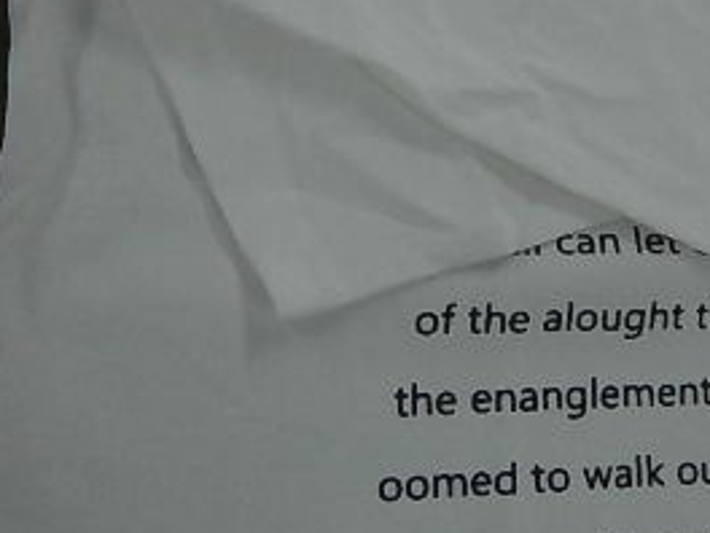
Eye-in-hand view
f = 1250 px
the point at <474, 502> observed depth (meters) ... 0.35
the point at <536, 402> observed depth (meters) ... 0.36
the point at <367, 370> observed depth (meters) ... 0.35
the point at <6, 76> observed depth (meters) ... 0.34
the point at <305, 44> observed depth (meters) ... 0.35
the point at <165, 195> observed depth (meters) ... 0.34
